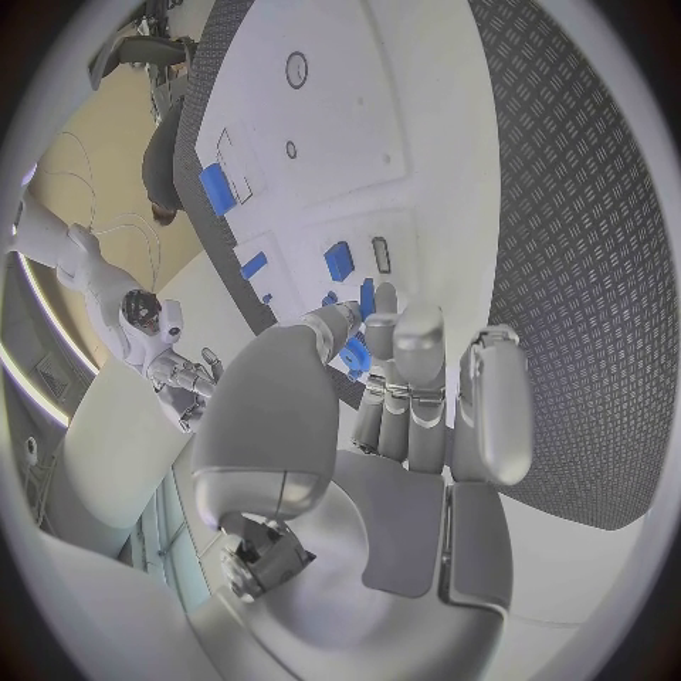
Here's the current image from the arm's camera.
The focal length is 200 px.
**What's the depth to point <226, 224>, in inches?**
Maybe 12.3 inches.

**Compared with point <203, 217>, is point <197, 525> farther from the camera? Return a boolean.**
true

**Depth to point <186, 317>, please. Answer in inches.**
Point <186, 317> sits about 45.5 inches away.

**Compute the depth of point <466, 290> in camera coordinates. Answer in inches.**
Estimated at 4.4 inches.

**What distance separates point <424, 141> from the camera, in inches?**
3.0 inches.

